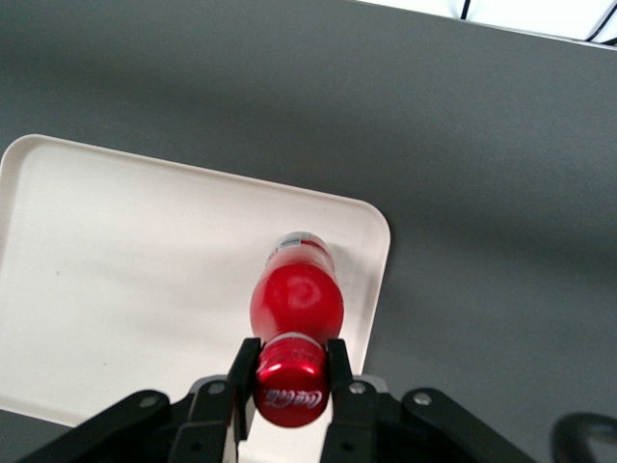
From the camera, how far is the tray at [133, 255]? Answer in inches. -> 14.1 in
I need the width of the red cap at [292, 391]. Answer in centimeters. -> 2.3 cm
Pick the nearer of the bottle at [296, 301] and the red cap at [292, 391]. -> The red cap
